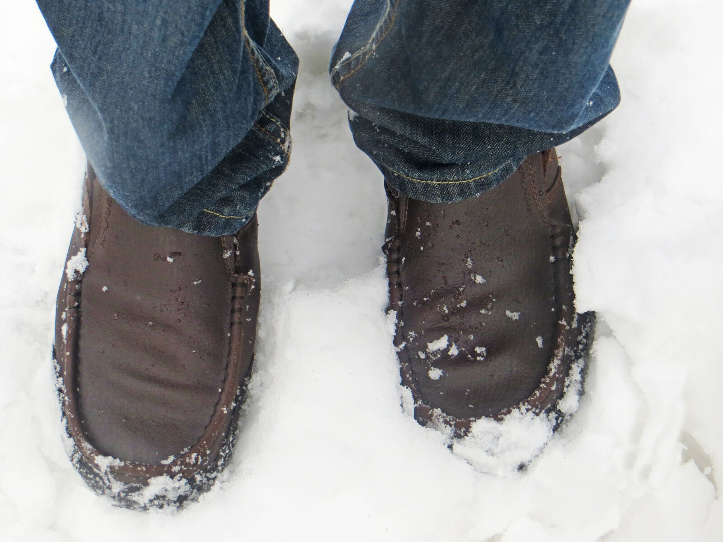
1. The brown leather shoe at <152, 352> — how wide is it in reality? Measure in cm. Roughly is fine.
11
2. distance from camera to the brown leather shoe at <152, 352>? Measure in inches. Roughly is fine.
14
